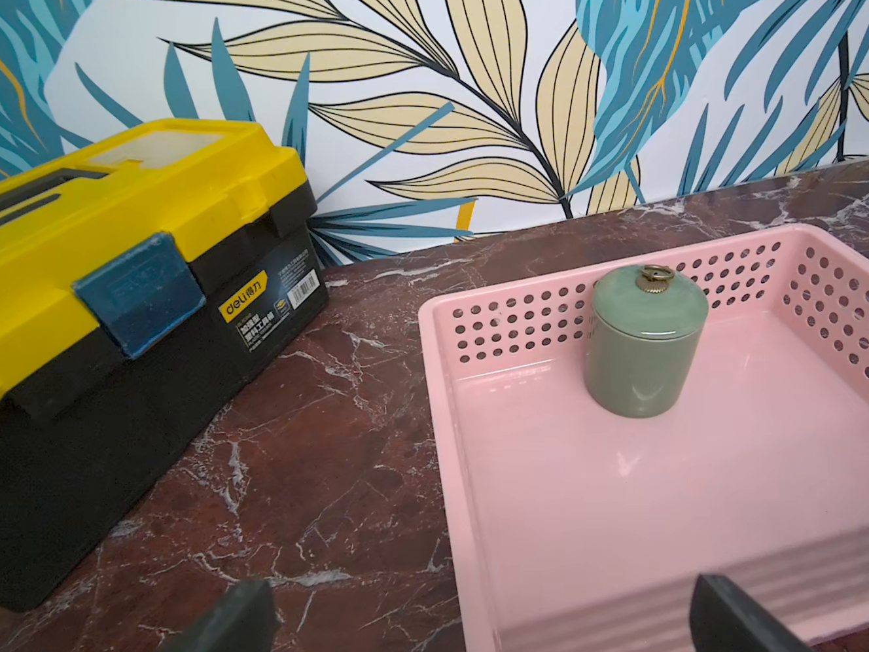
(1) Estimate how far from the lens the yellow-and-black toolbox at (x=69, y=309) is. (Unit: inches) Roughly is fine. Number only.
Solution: 10
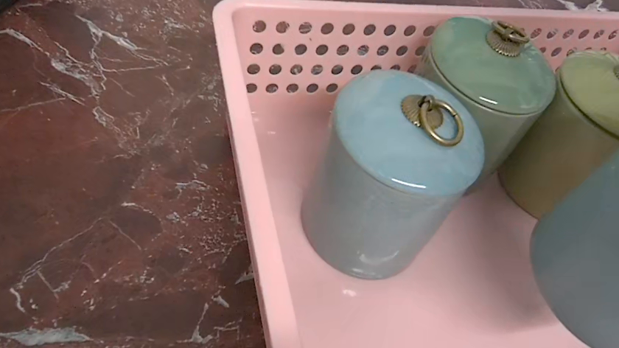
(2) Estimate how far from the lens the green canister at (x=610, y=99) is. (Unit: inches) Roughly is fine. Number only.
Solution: 11
